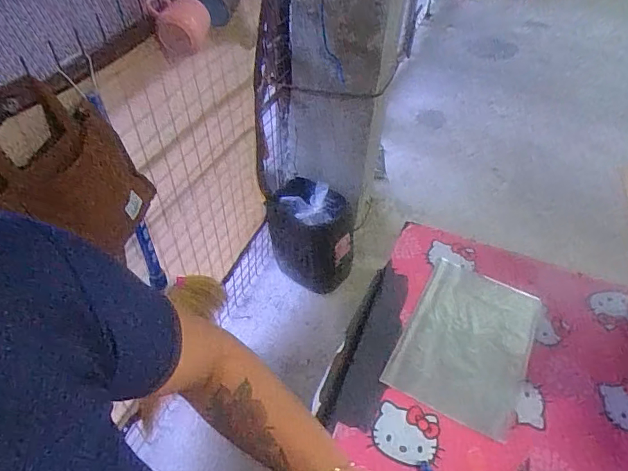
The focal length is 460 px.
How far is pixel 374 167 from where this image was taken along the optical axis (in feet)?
7.553

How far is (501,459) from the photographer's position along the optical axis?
0.561 m

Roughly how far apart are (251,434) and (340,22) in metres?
1.302

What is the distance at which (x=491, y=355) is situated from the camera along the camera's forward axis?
2.164 feet

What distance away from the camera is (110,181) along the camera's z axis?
78.0cm

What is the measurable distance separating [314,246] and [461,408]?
121.7 cm

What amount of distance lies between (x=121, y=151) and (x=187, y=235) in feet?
1.608

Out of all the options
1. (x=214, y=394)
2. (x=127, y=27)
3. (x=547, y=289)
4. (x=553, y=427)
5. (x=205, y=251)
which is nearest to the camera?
(x=214, y=394)

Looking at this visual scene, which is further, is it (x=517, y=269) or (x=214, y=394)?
(x=517, y=269)

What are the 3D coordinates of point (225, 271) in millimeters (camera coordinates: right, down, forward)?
(-305, 122, 1582)

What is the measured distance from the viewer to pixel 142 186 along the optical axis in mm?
862

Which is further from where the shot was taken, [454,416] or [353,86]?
[353,86]

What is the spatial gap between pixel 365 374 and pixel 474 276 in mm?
273

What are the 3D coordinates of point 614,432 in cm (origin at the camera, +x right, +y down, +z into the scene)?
(38.7, 25.5, 59.6)

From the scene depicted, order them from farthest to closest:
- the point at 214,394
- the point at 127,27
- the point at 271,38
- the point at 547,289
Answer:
the point at 271,38 → the point at 127,27 → the point at 547,289 → the point at 214,394

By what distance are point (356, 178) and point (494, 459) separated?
1346 mm

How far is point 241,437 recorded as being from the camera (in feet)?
1.415

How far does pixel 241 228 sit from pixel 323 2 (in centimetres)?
75.7

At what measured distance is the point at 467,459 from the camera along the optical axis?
56.1cm

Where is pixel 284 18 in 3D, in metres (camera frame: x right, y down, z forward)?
(-0.095, -0.692, 1.472)

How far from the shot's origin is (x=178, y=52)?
980 mm

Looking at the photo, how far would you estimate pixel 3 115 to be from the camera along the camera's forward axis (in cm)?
68.5

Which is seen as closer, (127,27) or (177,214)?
(127,27)
